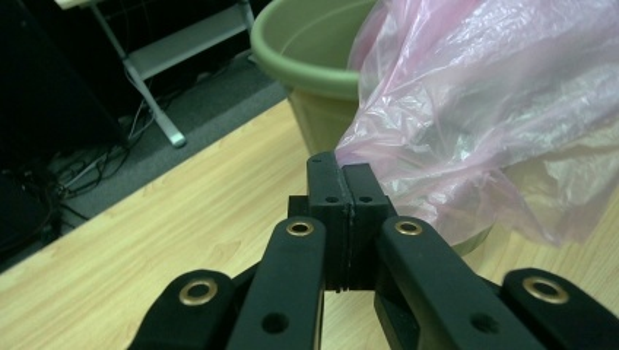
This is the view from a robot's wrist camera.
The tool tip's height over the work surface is 0.183 m.
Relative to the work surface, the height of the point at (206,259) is 0.000 m.
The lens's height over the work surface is 0.270 m.
